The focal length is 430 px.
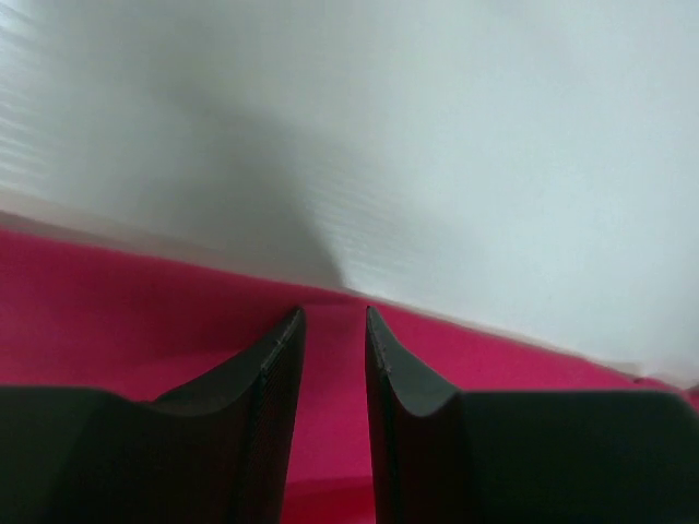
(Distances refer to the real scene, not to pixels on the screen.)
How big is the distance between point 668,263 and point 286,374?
26.3 cm

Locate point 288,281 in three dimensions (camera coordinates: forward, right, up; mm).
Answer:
(142, -20, -5)

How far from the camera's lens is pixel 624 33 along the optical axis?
161mm

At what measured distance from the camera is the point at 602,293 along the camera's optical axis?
24.0 cm

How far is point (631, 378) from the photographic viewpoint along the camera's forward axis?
317 mm

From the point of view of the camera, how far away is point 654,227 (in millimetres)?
234

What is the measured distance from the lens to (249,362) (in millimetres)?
95

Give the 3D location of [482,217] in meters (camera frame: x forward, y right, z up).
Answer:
(0.170, 0.052, 0.019)

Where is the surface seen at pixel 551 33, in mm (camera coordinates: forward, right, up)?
(146, 69, 80)

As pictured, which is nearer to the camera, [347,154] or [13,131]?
[13,131]

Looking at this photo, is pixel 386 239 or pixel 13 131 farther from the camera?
pixel 386 239

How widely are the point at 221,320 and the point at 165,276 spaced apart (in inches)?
0.91

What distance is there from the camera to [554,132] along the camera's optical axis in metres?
0.167

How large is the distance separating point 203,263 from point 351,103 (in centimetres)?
6.4

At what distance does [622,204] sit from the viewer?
0.210 m

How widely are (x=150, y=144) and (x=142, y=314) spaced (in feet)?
0.158

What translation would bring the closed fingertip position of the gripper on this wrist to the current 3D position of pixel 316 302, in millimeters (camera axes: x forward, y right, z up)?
(1, -6, 4)

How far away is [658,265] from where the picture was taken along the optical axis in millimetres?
256

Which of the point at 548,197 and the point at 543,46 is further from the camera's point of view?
the point at 548,197

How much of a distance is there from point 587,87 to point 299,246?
128 mm

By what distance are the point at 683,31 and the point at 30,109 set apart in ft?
0.761

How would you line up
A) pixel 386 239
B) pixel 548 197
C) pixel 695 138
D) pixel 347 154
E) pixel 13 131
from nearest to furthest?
pixel 13 131 < pixel 347 154 < pixel 386 239 < pixel 548 197 < pixel 695 138

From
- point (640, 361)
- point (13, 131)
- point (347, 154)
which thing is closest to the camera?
point (13, 131)

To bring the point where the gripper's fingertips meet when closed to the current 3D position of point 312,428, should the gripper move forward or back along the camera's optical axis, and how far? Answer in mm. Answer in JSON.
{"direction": "forward", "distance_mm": 24}

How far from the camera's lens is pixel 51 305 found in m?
0.110

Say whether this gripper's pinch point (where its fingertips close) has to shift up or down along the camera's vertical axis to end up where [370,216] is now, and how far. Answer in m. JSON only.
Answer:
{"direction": "up", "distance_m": 0.033}

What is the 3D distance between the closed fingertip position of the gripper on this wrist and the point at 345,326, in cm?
1.2
